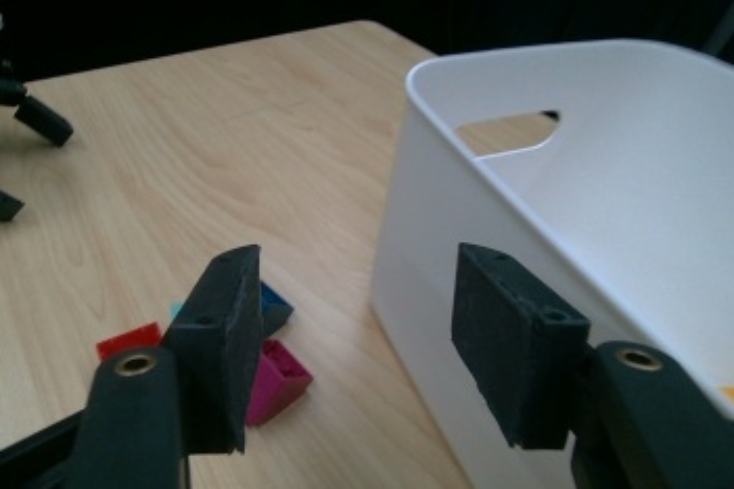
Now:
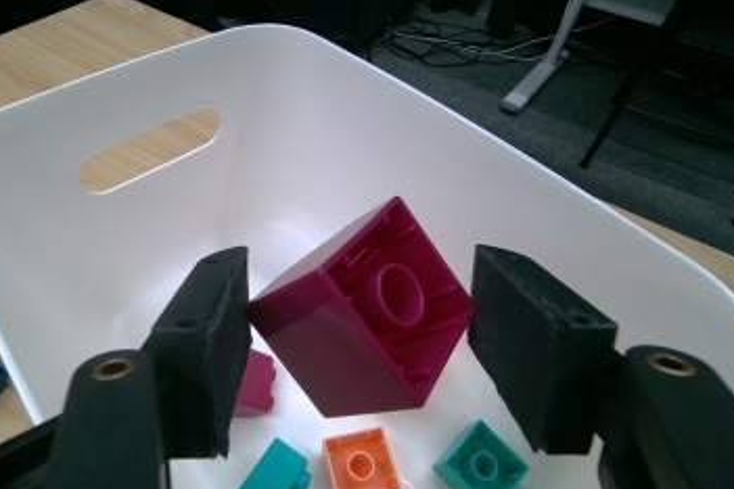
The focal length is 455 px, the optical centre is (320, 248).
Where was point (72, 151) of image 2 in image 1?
[457, 110]
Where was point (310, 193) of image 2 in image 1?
[610, 219]
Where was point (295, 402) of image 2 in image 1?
hidden
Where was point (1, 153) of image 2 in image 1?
[424, 91]
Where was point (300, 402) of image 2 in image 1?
hidden
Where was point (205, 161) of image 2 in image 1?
[525, 160]
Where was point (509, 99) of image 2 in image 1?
hidden
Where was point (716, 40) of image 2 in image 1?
out of view
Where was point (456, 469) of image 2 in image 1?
out of view
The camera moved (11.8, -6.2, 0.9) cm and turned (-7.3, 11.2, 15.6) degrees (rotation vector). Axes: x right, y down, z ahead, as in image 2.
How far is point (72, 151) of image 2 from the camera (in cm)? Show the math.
Match in image 1: (457, 110)
Lens distortion: small
Corrected for the turn = (457, 110) rotated by (7.3, -11.2, -15.6) degrees = (319, 29)
Disparity in x = 319 - 72 = 247 px
Pixels from centre = 319 - 320 = -1 px
Depth = (focal length × move right - pixels from centre × move ahead) / disparity = (455 × 11.8 - (-1) × 0.9) / 247 = (5369 - (-0.9)) / 247 = 5369.9 / 247 = 21.7 cm
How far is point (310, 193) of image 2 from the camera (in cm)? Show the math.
Match in image 1: (610, 219)
Lens distortion: small
Corrected for the turn = (610, 219) rotated by (7.3, -11.2, -15.6) degrees = (480, 105)
Disparity in x = 480 - 310 = 170 px
Pixels from centre = 480 - 320 = 160 px
Depth = (focal length × move right - pixels from centre × move ahead) / disparity = (455 × 11.8 - 160 × 0.9) / 170 = (5369 - 144) / 170 = 5225 / 170 = 30.7 cm
